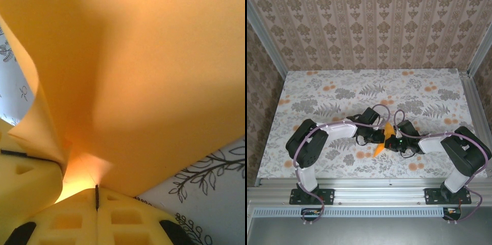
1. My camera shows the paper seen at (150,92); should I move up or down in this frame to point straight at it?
up
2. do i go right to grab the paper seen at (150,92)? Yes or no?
yes
